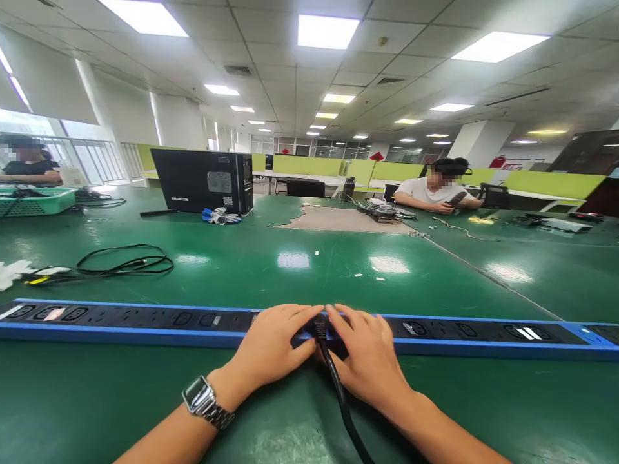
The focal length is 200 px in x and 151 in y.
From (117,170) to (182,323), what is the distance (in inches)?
246.76

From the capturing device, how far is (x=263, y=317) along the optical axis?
288 mm

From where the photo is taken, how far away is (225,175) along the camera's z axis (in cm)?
89.2

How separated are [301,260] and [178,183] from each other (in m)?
0.804

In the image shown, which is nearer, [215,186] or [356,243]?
[356,243]

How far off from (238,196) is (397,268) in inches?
30.11

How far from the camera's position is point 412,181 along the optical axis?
1766 mm

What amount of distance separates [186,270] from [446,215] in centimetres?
175.0

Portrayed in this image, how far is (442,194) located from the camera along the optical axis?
5.866 ft

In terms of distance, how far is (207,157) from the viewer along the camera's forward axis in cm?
84.7

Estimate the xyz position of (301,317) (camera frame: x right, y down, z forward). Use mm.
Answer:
(-12, 159, 280)

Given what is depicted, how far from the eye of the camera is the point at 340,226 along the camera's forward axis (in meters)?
0.976

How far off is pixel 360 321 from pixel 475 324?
0.231m

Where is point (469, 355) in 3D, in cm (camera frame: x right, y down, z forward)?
(24.5, 25.2, 32.8)

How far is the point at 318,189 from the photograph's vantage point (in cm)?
220.5

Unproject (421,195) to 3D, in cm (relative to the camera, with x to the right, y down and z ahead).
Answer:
(93.5, -40.6, 182.0)

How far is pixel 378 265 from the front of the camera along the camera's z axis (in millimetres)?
632

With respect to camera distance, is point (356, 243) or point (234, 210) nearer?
point (356, 243)

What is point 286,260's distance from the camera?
598 mm

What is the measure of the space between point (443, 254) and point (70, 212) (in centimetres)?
165.8
